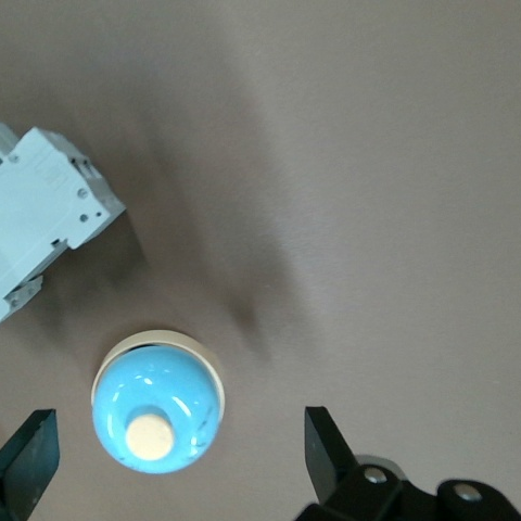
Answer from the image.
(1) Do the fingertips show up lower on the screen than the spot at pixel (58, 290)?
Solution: yes
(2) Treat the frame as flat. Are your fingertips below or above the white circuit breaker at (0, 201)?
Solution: below
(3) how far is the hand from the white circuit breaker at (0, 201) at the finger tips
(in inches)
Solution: 4.2
